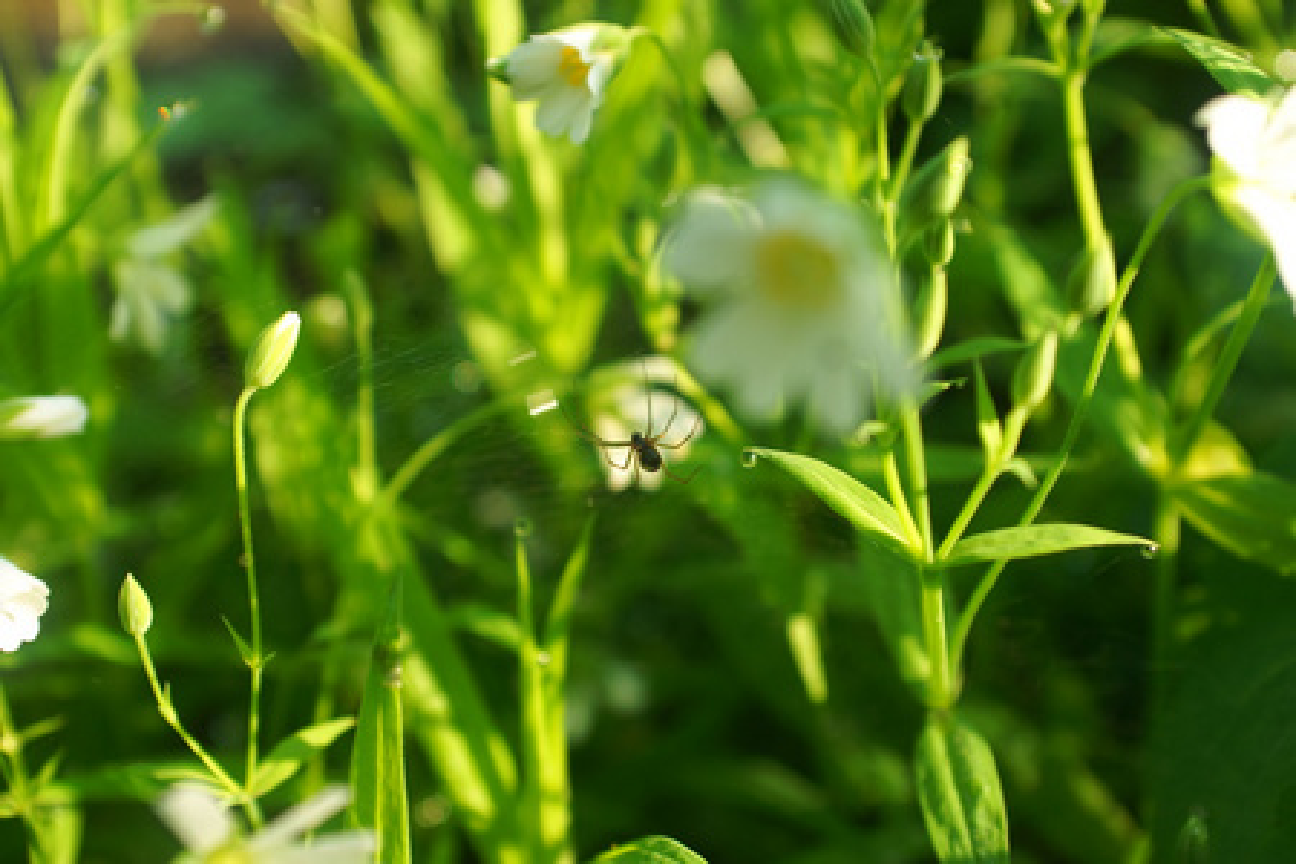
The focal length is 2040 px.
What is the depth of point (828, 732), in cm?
26.0
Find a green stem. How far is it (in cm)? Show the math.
Location: (1078, 407)
Edges: (951, 660), (1182, 182)
Size in pixels = √((1182 − 951)² + (660 − 182)²) = 531 px
Physical size ≈ 5.2 cm
Distance from the camera = focal length × physical size ÷ size in pixels = 2040 × 5.2 ÷ 531 = 20.0 cm
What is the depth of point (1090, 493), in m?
0.261
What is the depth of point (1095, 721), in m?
0.255
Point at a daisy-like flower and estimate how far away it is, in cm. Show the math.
Location: (790, 303)
Edges: (704, 191), (871, 401)
Size in pixels = √((871 − 704)² + (401 − 191)²) = 268 px
Physical size ≈ 2.2 cm
Distance from the camera = focal length × physical size ÷ size in pixels = 2040 × 2.2 ÷ 268 = 16.7 cm
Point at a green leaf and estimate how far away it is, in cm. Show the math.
Location: (1038, 542)
Edges: (940, 563), (1153, 542)
Size in pixels = √((1153 − 940)² + (563 − 542)²) = 214 px
Physical size ≈ 2.0 cm
Distance from the camera = focal length × physical size ÷ size in pixels = 2040 × 2.0 ÷ 214 = 19.1 cm
